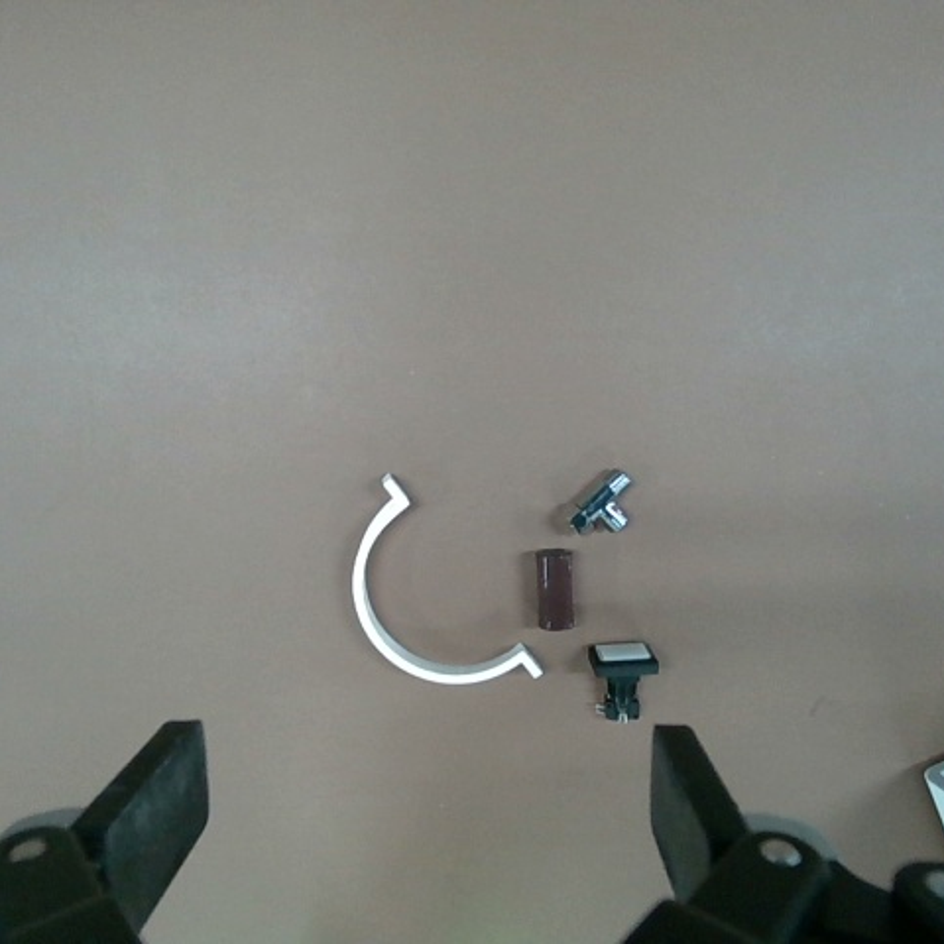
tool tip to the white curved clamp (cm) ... 44.7
